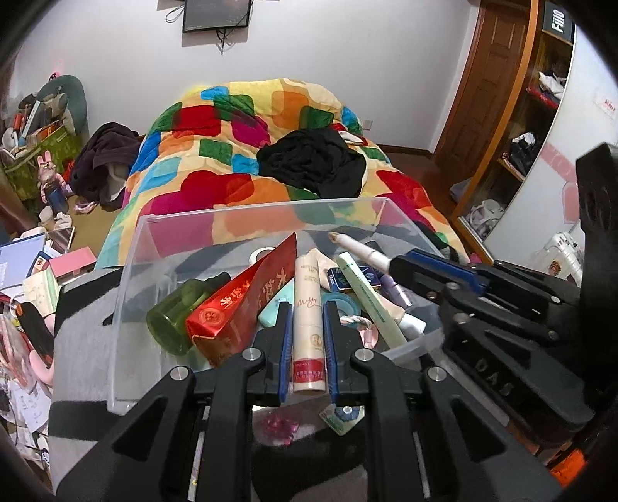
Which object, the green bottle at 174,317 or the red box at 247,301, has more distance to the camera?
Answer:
the red box
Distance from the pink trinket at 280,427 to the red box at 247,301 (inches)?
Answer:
3.8 inches
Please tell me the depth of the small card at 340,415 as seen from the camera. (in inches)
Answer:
5.5 inches
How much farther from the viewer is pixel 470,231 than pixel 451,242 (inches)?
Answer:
30.4 inches
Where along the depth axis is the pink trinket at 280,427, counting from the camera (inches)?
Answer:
5.3 inches
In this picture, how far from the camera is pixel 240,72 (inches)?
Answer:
47.0 inches
